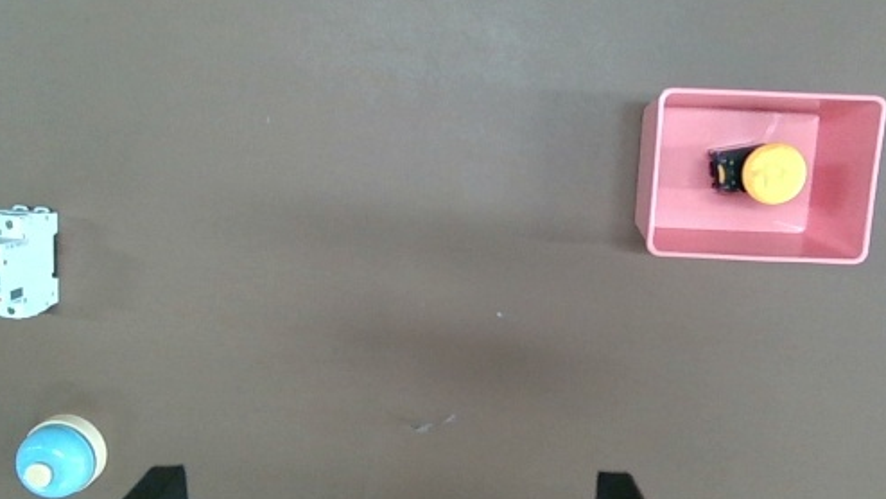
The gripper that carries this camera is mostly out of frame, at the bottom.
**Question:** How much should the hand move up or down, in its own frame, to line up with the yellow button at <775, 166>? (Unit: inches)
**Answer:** up by 2.8 in

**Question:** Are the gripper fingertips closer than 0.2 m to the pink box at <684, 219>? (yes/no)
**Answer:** no

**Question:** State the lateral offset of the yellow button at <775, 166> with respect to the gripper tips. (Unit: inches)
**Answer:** right by 8.7 in

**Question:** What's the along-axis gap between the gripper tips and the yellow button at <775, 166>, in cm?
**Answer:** 27.7 cm

